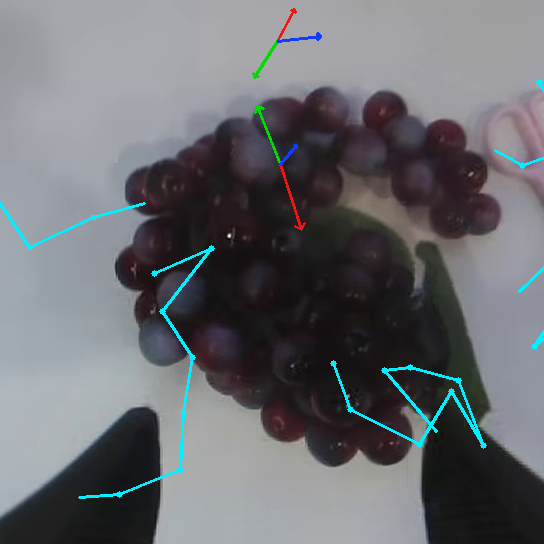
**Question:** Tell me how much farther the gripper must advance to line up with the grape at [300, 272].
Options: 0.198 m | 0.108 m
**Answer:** 0.108 m

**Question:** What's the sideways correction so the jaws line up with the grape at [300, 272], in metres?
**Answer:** right 0.004 m

